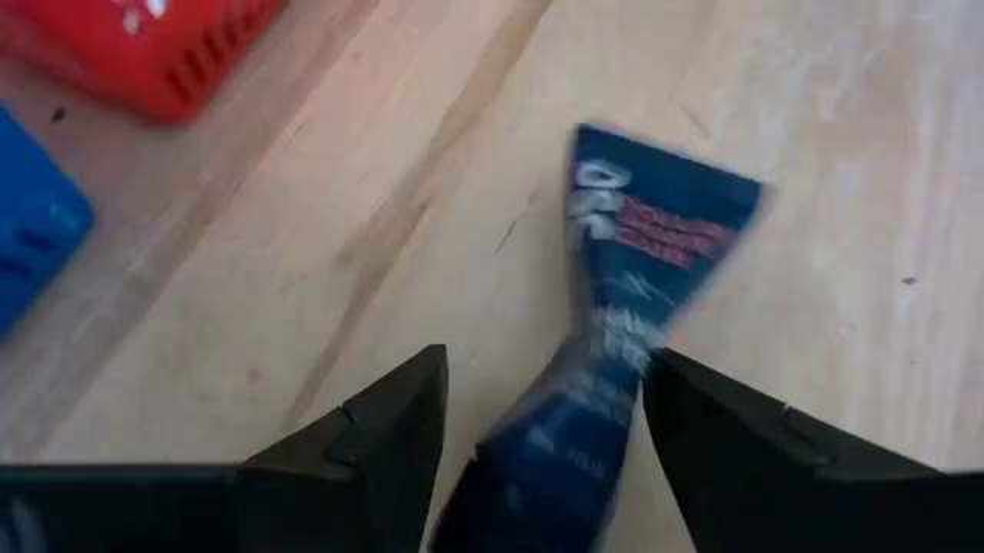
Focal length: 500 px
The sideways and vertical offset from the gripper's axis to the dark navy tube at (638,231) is 0.8 in to the right and 1.1 in up.
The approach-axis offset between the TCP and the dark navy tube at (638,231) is 0.2 in.
